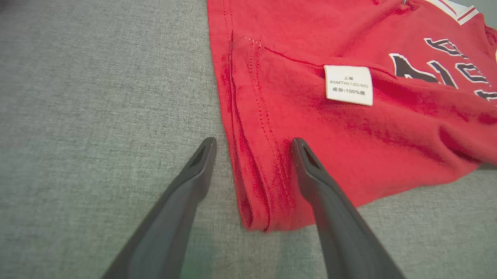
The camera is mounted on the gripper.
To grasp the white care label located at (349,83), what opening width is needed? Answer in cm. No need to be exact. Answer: 3 cm
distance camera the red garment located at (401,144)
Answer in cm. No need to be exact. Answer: 12 cm
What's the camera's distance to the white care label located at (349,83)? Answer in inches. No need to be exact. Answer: 4 in
